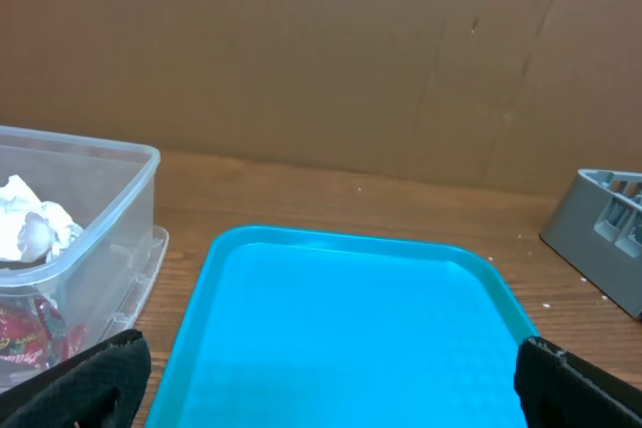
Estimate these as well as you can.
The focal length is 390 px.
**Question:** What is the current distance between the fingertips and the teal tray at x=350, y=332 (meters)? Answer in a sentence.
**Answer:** The gap between the jaw tips and the teal tray is about 0.240 metres.

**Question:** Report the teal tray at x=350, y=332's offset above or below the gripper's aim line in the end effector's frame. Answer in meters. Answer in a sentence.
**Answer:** The TCP, moving up or down in the gripper's own frame to center on the teal tray at x=350, y=332, needs to go 0.160 metres down.

